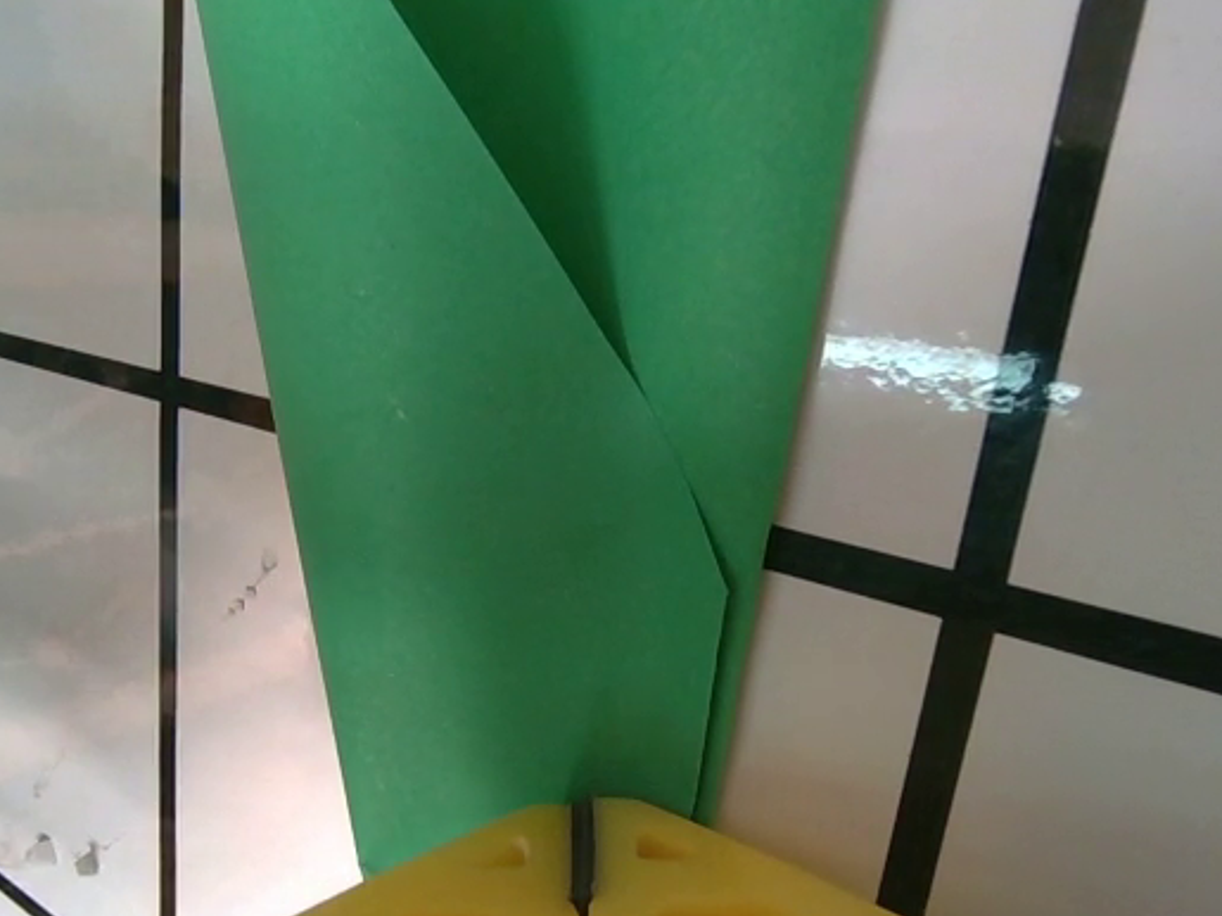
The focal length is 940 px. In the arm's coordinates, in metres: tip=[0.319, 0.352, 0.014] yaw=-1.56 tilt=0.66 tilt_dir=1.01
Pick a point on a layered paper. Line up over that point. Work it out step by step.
Layered paper: pixel (520, 406)
Where the gripper would land: (601, 843)
Error right in the picture ≈ -0.005 m
Error up in the picture ≈ 0.045 m
Picture right, in the arm's axes = (cos(yaw), sin(yaw)) = (cos(-1.56), sin(-1.56)) = (0.011, -1.000)
Picture up, in the arm's axes = (-sin(yaw), cos(yaw)) = (1.000, 0.011)
Move = error right * picture right + error up * picture up = -0.005 * (0.011, -1.000) + 0.045 * (1.000, 0.011) = (0.045, 0.005) m
Target = tip + move = (0.319, 0.352) + (0.045, 0.005) = (0.364, 0.357) m
Length of the move = sqrt(0.045^2 + 0.005^2) = 0.045 m
Lined up before moving (within 0.02 m)? 0.045 >= 0.02, so no
